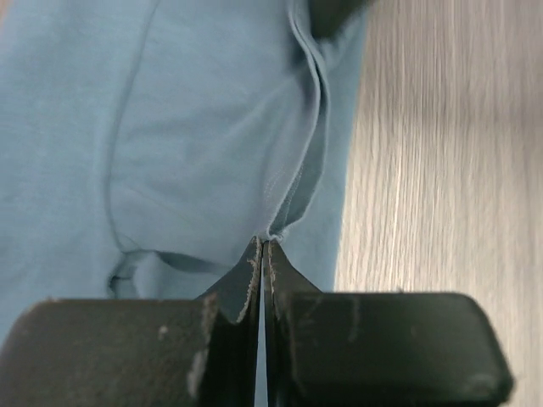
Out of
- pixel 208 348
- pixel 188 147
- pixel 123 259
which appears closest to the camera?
pixel 208 348

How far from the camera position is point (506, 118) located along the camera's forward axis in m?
0.222

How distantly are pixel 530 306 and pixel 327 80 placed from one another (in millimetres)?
183

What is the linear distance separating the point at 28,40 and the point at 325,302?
0.250 metres

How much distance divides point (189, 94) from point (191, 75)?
1.5cm

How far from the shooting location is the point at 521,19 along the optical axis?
9.50 inches

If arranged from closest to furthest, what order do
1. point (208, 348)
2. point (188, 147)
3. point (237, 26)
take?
point (208, 348)
point (188, 147)
point (237, 26)

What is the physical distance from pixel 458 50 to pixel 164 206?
22.8 centimetres

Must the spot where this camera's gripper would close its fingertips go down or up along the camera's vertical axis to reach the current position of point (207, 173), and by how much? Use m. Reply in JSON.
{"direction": "up", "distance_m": 0.037}

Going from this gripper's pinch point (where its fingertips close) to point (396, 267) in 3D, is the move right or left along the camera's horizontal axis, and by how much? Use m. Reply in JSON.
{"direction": "right", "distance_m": 0.077}

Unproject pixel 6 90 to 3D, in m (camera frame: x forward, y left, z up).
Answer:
(0.192, 0.155, 0.067)

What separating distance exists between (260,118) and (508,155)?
164 mm

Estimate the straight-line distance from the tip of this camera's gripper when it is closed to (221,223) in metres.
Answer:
0.052

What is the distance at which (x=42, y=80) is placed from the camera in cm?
19.8

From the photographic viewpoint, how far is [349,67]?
0.731 feet

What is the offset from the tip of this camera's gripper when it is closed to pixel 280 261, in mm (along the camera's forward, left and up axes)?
(-35, -6, -1)

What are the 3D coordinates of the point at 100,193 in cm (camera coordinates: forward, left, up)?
(18.8, 9.7, 0.7)

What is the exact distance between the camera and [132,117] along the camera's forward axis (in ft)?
0.659

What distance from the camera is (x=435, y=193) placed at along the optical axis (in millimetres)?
209

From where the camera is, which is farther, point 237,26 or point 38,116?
point 237,26

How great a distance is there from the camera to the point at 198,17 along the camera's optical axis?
0.221 meters

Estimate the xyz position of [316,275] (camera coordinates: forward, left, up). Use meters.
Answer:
(0.191, -0.026, -0.041)

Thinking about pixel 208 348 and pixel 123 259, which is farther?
pixel 123 259

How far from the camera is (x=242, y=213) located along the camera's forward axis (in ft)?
0.639

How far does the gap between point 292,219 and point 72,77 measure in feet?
0.524

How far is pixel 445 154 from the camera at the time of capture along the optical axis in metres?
0.215
